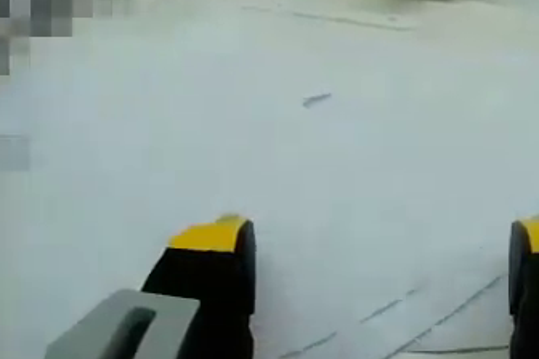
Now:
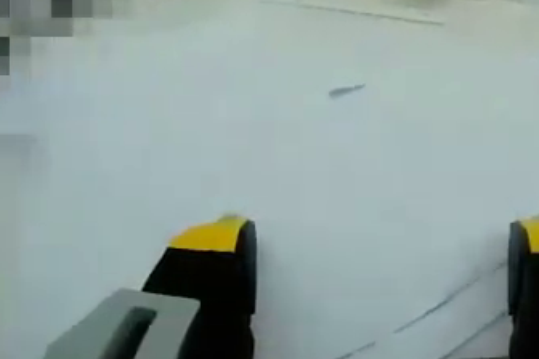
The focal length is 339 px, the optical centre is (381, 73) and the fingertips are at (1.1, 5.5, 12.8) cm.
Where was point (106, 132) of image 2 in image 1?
[99, 137]
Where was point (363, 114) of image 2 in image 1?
[346, 118]
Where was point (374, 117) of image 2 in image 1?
[352, 122]
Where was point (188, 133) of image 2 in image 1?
[176, 139]
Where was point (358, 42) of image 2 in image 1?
[335, 49]
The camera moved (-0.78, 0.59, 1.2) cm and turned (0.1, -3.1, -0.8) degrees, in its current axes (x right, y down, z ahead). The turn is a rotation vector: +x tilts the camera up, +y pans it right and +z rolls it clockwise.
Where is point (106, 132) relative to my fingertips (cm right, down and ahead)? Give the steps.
Same point in image 1: (99, 137)
Lens distortion: too large to triangulate
Depth by eye: about 16.8 cm
Right of the camera: about -18.4 cm
Down from the camera: about 3.9 cm
Offset = (right, down, depth) - fingertips = (-18.4, 3.9, 16.8) - (1.1, 5.5, 12.8) = (-19.5, -1.6, 4.0) cm
If I closed now, would that point be between the fingertips? no
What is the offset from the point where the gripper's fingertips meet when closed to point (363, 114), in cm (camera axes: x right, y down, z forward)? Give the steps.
Same point in image 1: (346, 118)
Lens distortion: small
Corrected for the turn = (346, 118) rotated by (-0.1, 3.1, 0.8) degrees = (364, 118)
Parallax in y = 118 - 114 = 4 px, too small to triangulate
Depth by eye: about 20.6 cm
Right of the camera = (x - centre x) * depth / focal length = (363 - 381) * 20.6 / 339 = -1.1 cm
Down from the camera = (y - centre y) * depth / focal length = (114 - 73) * 20.6 / 339 = 2.5 cm
Offset = (right, down, depth) - fingertips = (-1.1, 2.5, 20.6) - (1.1, 5.5, 12.8) = (-2.2, -3.0, 7.8) cm
If I closed now, would that point be between the fingertips? no
